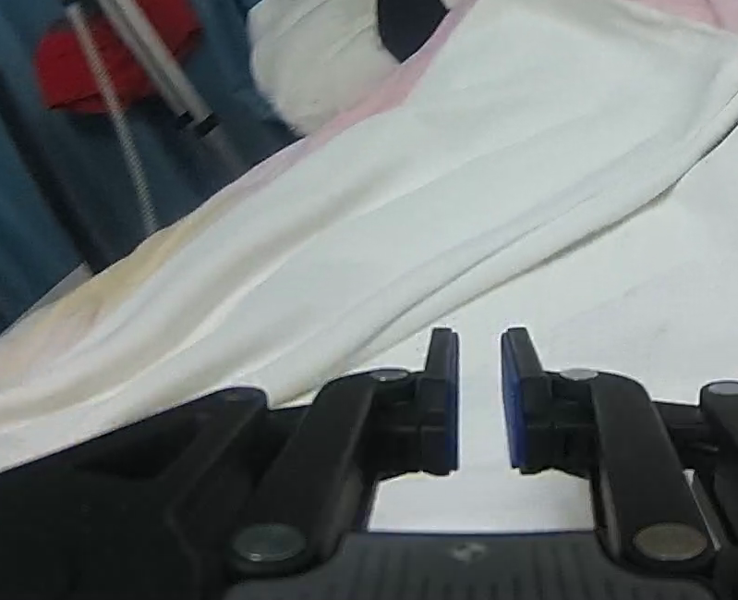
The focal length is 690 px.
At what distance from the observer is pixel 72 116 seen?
1563mm

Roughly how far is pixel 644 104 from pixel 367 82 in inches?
27.78

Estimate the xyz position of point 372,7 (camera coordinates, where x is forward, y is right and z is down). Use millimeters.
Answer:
(1076, -3, -484)

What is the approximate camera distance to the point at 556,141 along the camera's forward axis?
38.5 cm

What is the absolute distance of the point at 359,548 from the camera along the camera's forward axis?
0.06 meters

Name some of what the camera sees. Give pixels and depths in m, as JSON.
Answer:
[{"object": "white garment", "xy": [551, 162], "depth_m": 0.377}, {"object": "tripod", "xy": [109, 6], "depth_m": 1.224}]

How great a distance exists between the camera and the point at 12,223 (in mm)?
1763

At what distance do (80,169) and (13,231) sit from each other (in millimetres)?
360

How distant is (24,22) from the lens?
56.97 inches

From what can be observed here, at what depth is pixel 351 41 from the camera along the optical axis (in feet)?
3.45

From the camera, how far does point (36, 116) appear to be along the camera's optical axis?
1.53 metres

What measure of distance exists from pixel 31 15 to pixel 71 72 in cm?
23.0

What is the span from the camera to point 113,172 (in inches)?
64.72

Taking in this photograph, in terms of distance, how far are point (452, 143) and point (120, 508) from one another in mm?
402

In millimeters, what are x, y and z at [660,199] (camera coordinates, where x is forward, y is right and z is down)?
(315, 144, -48)
